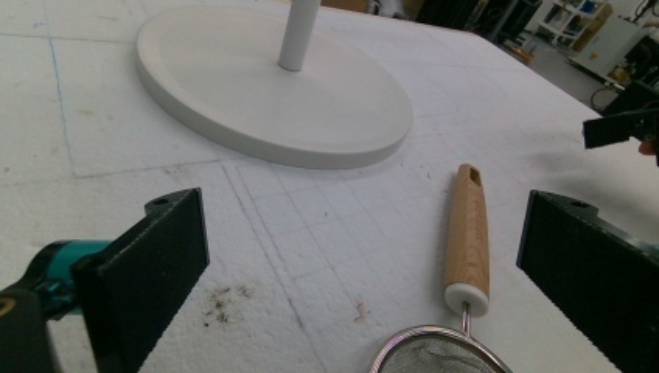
(1) Along the viewing direction, how far away is the handle, in mm? Just the number.
Solution: 177
(2) Which is nearer to us in this shot, pixel (400, 112) or pixel (420, 81)?
Solution: pixel (400, 112)
